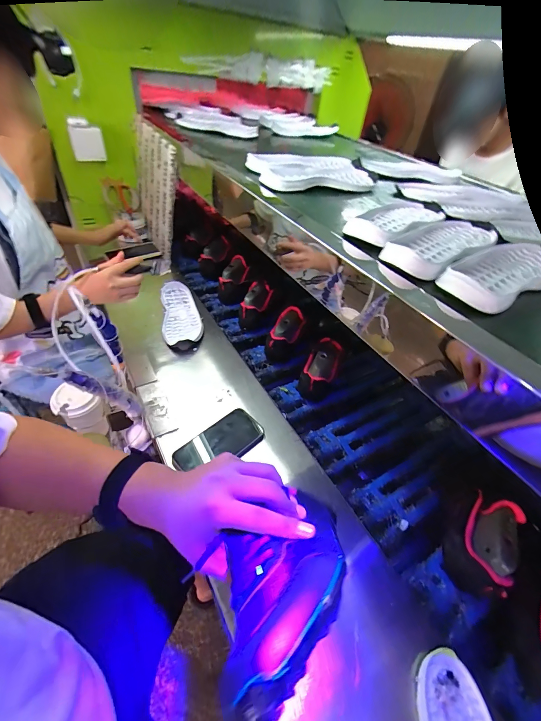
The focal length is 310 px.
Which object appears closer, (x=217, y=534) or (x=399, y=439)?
(x=217, y=534)

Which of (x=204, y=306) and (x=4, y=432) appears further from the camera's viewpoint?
(x=204, y=306)

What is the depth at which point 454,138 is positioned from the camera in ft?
4.443

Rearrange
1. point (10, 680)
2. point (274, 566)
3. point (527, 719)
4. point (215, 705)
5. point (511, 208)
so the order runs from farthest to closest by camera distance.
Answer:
point (215, 705) → point (511, 208) → point (527, 719) → point (10, 680) → point (274, 566)

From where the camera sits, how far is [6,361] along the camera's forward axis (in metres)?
0.747

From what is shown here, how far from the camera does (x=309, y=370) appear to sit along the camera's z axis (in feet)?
2.312

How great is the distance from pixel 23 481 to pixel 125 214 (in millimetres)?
1194

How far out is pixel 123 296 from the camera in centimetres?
69.7

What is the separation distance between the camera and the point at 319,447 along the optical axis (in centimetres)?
65.0

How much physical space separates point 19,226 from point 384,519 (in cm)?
89.2

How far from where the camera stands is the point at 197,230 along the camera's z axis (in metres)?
1.106

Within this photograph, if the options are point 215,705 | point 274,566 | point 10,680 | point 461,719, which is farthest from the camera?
point 215,705

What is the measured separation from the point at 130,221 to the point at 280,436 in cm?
105.7

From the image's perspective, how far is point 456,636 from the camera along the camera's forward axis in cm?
45.0

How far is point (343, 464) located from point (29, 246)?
80.7 cm

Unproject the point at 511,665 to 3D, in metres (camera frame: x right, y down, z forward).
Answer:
(0.335, 0.423, 0.436)

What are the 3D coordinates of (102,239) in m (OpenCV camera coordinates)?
(-0.575, -0.415, 1.077)

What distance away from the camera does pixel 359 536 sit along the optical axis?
510 millimetres

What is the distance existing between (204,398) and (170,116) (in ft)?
3.728

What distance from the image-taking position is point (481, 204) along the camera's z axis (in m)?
0.693

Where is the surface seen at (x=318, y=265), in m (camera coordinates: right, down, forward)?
(0.147, -0.291, 0.959)

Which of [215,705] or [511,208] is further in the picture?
[215,705]

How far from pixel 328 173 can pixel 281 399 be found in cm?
53.7
